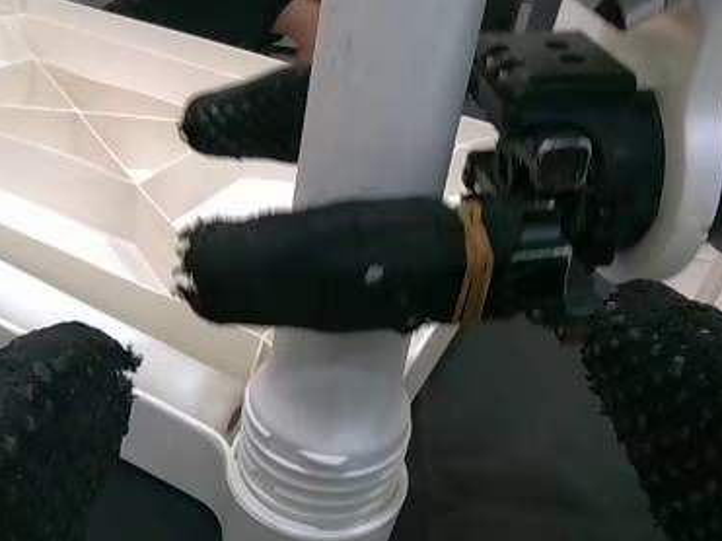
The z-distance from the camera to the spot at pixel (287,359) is 20.4 cm.
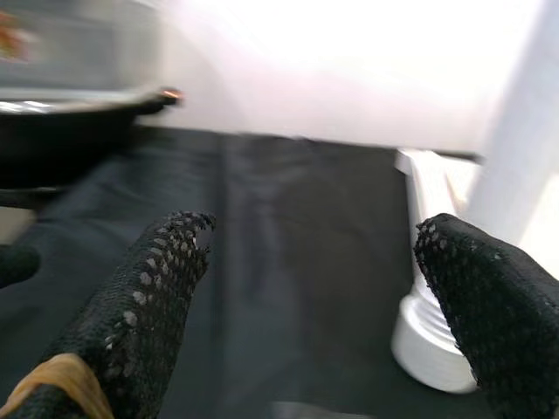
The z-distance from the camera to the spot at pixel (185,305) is 8.1 cm.
